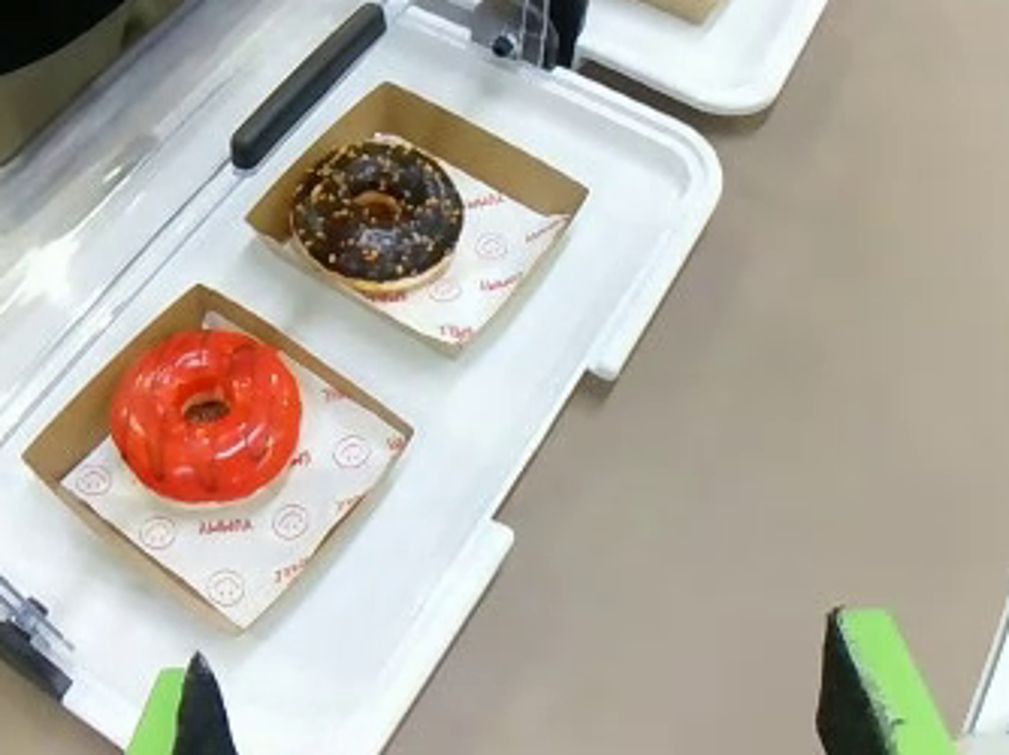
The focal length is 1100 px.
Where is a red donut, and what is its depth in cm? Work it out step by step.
Pixel: (206, 409)
Edges: (113, 416), (300, 416)
Size in pixels = 300 - 113 = 187 px
Real size ~ 8.9 cm
Distance from the camera = focal length * real size / size in pixels = 1100 * 8.9 / 187 = 52.4 cm
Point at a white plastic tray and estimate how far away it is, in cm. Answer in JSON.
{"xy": [321, 681], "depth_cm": 47.5}
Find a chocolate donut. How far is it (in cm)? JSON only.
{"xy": [376, 212], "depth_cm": 58.3}
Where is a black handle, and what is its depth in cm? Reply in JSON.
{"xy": [354, 37], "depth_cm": 41.6}
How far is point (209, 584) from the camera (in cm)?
49.8
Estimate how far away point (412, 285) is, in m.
0.572
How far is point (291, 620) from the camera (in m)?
0.490
